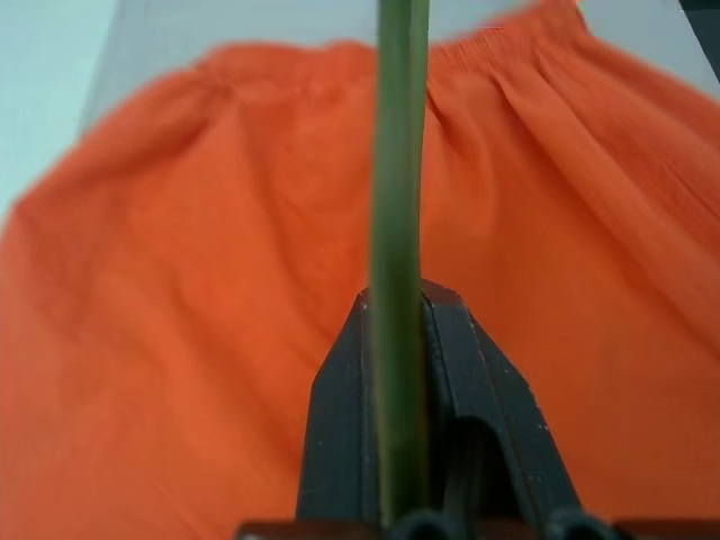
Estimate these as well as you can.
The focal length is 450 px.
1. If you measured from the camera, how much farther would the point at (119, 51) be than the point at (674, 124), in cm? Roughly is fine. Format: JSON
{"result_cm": 15}
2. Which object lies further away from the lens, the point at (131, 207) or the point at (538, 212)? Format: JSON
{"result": "point at (131, 207)"}
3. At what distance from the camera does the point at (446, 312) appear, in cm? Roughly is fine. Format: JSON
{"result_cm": 7}
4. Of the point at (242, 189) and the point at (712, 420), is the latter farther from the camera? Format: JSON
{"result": false}
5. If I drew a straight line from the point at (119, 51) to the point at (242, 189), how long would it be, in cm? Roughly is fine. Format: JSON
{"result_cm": 22}
